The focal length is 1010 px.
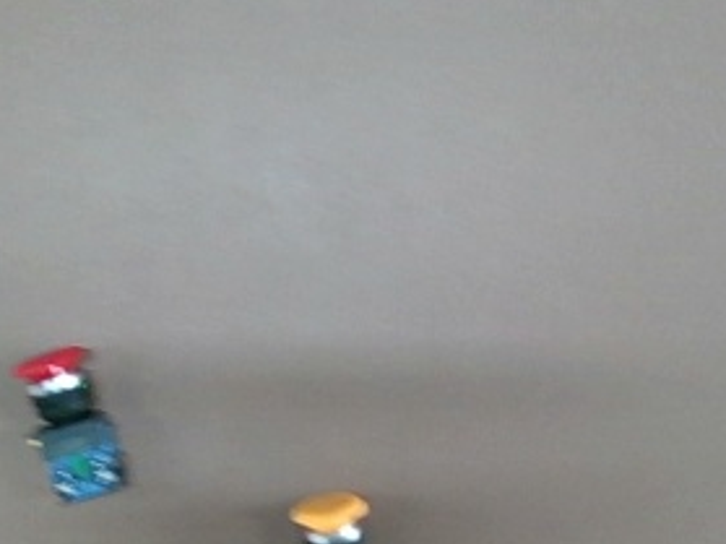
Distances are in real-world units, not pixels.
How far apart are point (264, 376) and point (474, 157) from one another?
0.16 metres

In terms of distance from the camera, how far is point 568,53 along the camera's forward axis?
55.4cm

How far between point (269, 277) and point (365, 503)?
0.14 metres

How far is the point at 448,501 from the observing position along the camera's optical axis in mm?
556

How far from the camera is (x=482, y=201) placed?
1.813 feet

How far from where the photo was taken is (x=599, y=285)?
558 millimetres

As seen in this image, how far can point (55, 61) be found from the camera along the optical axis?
21.05 inches

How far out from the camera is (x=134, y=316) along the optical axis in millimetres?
541

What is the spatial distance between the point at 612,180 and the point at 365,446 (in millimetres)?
197

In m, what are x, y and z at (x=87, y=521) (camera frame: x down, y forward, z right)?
(0.139, 0.543, -0.153)

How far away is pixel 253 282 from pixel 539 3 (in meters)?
0.21

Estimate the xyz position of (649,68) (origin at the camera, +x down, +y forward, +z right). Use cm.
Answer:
(-10.7, 55.7, 15.3)

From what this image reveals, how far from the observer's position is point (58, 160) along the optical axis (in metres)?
0.54

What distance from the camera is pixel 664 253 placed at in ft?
1.84

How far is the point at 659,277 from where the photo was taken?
561 millimetres

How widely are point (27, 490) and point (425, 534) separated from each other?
22.2 cm

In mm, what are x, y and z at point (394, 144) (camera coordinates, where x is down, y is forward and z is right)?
(-67, 548, 16)

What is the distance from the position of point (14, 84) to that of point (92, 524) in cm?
24.1
